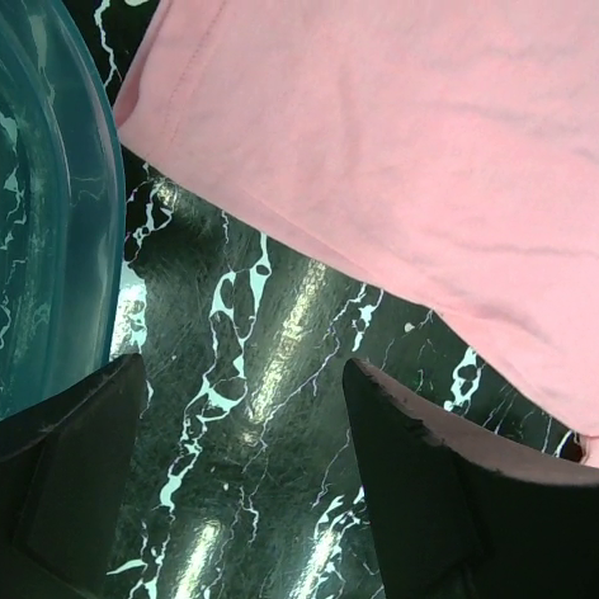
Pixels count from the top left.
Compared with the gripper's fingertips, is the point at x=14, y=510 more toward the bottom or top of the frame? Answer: Bottom
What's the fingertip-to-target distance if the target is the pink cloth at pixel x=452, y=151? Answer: Roughly 172 mm
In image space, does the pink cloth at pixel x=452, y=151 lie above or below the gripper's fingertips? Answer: Above
